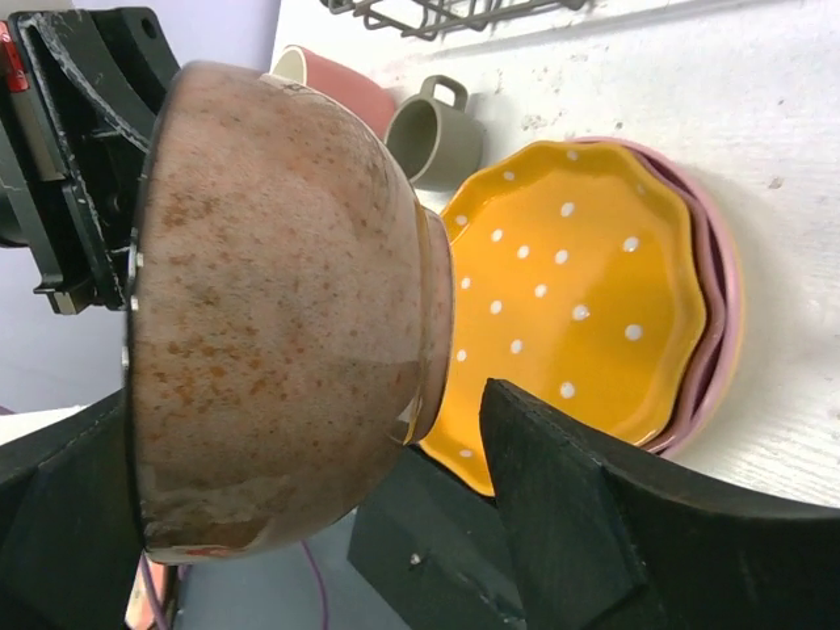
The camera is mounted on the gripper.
Dragging a cursor across the photo from the left edge to the right edge, which would it pass first, the grey-green cup at <436, 150> or the pink ceramic cup at <305, 66>?
a) the pink ceramic cup
b) the grey-green cup
=> a)
For a narrow frame that holds only half the photo, right or left, which half should go in so the part of the terracotta bowl at <289, 341> is excluded?
a) right
b) left
=> a)
Moving the terracotta bowl at <289, 341> which way, right or left, would make it less off-centre in the picture?
a) left
b) right
=> b)
If the two vertical halves of the frame changed places, would the part of the scalloped orange white-dotted plate at <579, 324> be found to the right of the centre line?
a) no
b) yes
=> a)
If the image were rotated by 180 degrees, would the handle lie to the right or left of the pink ceramic cup at <305, 66>?
a) right
b) left
=> b)
